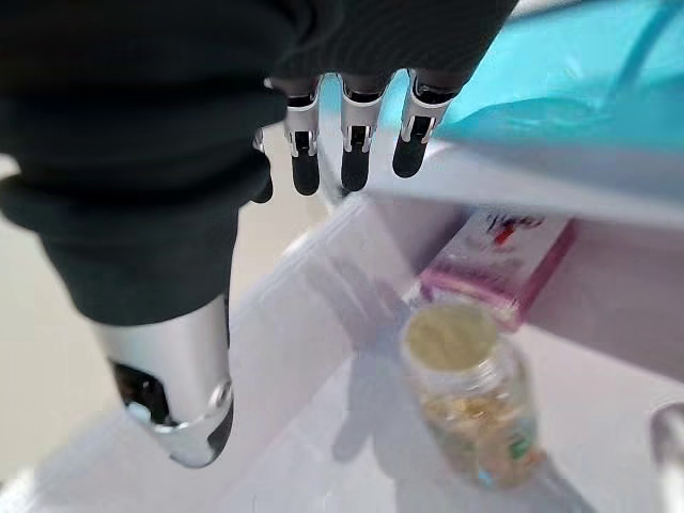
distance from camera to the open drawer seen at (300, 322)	21 centimeters
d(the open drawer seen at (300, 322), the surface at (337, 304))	3 centimeters
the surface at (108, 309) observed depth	5 centimeters
